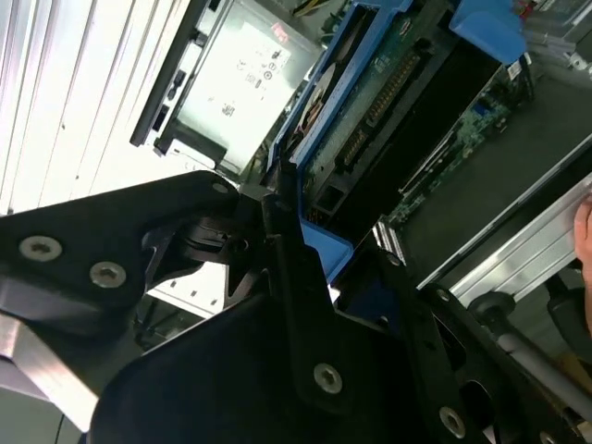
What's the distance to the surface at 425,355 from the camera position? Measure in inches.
3.2
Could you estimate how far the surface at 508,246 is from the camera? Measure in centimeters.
58.8
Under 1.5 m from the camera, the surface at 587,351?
Yes.
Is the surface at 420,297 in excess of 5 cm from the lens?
Yes.
